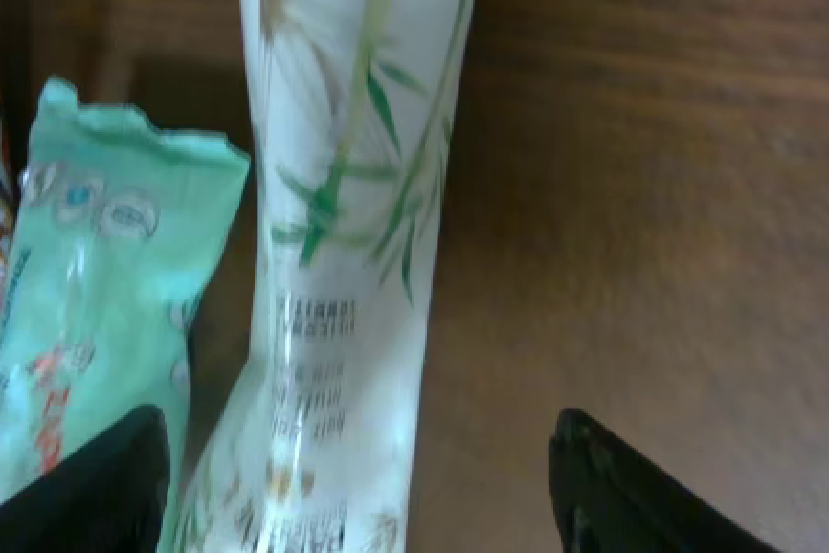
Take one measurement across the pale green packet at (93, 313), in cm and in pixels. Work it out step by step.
Real size ≈ 4.3 cm
Edge pixels: (5, 295), (185, 332)
Size in pixels = √((185 − 5)² + (332 − 295)²) = 184 px
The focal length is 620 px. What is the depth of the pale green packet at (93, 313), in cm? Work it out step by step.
Distance = focal length × real size / size in pixels = 620 × 4.3 / 184 = 14.5 cm
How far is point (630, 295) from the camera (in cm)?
13.6
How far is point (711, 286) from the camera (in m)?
0.13
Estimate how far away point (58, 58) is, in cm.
20.7
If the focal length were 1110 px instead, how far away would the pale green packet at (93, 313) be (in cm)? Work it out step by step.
Distance = focal length × real size / size in pixels = 1110 × 4.3 / 184 = 25.9 cm
